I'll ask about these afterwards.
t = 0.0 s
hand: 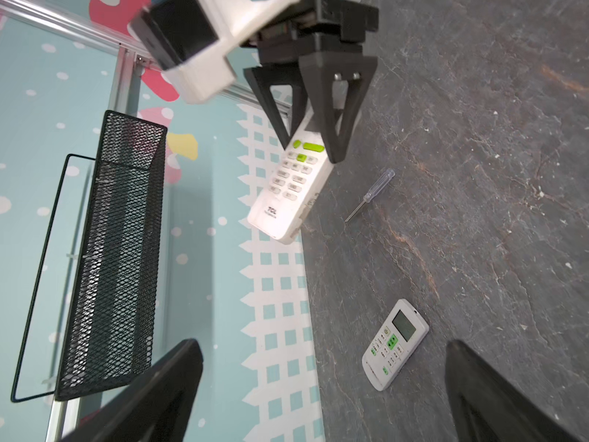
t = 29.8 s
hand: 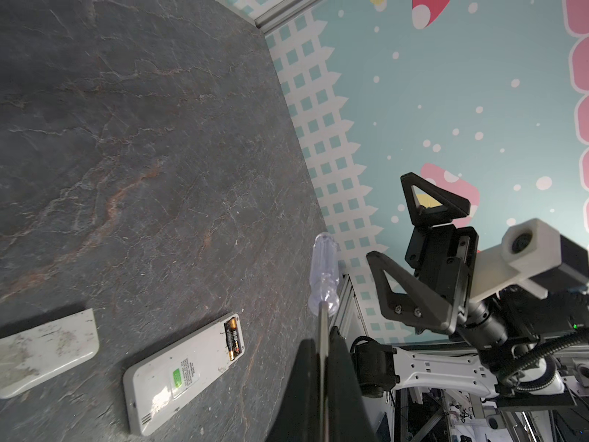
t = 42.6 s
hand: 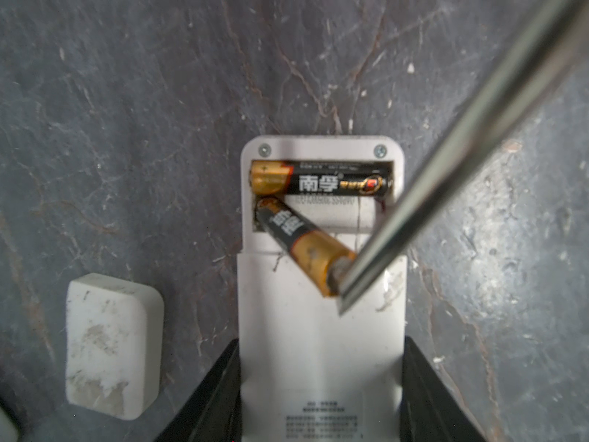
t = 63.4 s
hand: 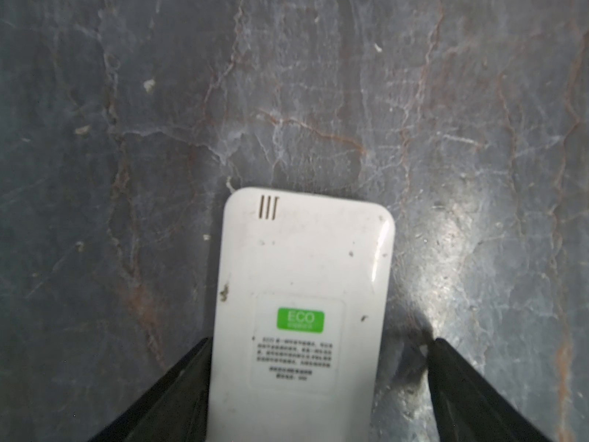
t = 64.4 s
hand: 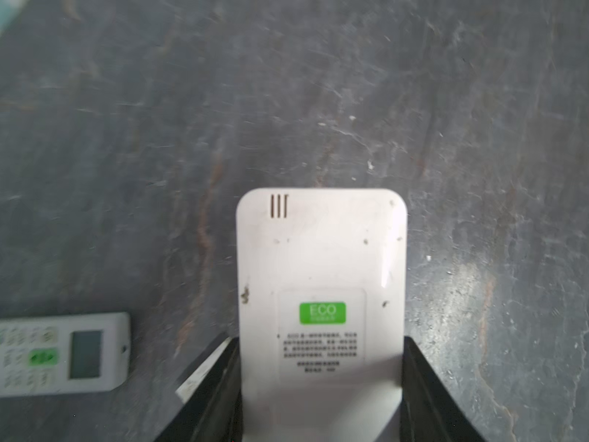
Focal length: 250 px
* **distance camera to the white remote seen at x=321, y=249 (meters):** 0.08
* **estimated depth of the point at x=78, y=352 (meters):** 0.23
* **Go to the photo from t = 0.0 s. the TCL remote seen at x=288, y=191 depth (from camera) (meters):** 0.22
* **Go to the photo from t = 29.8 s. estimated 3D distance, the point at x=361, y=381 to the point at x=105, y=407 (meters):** 0.41
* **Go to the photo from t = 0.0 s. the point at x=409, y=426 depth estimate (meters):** 0.36
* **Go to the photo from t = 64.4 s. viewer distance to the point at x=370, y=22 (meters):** 0.24
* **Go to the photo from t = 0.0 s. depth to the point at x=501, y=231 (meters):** 0.27
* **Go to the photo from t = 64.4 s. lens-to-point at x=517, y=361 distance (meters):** 0.19
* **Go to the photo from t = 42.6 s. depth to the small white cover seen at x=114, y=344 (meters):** 0.11
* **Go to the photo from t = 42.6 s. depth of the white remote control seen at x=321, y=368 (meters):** 0.08
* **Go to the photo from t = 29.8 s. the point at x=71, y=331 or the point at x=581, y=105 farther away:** point at x=581, y=105
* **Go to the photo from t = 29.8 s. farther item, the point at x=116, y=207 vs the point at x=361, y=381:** point at x=361, y=381
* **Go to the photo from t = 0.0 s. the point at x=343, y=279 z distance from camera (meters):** 0.51
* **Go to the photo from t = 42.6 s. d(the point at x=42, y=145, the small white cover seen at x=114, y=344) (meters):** 0.09
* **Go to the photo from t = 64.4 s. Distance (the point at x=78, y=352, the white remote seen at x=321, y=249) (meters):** 0.26
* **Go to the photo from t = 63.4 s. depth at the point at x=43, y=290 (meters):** 0.11
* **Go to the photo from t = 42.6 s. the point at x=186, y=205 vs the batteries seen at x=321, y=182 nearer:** batteries seen at x=321, y=182
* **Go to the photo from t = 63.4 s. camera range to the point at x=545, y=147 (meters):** 0.08
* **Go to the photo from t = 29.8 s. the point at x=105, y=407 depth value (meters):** 0.23
